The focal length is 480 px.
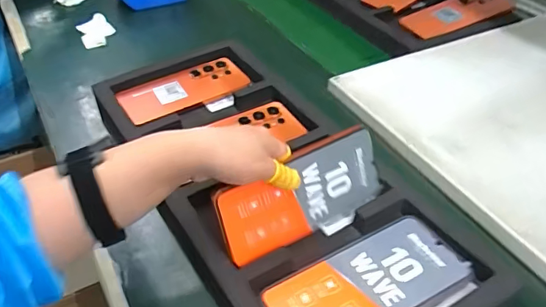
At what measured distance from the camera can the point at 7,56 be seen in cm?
97.1

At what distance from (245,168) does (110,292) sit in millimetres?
177

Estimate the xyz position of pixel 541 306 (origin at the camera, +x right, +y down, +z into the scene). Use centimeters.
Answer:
(21.5, 12.4, 41.4)

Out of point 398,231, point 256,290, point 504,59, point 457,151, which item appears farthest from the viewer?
point 504,59

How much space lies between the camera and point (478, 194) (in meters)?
0.510

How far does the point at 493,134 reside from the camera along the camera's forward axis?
1.856ft

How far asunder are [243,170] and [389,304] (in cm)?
16.4

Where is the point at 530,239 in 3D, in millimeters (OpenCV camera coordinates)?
(231, 78, 462)

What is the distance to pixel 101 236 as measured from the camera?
1.213ft

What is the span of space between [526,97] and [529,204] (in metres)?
0.183

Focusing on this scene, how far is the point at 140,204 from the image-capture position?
369 mm

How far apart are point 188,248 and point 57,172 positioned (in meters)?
0.150

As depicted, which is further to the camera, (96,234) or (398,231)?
(398,231)

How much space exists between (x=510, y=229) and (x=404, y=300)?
138 millimetres

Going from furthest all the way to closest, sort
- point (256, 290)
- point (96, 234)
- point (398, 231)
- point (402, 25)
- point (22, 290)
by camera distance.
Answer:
point (402, 25) > point (398, 231) > point (256, 290) > point (96, 234) > point (22, 290)

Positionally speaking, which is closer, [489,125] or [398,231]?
[398,231]

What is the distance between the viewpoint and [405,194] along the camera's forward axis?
1.593ft

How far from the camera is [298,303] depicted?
404mm

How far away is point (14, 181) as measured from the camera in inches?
12.86

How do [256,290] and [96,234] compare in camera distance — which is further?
[256,290]

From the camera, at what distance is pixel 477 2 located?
81.5 cm

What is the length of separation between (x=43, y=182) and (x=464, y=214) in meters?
0.386

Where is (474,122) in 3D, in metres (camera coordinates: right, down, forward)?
(0.231, -0.036, 0.581)
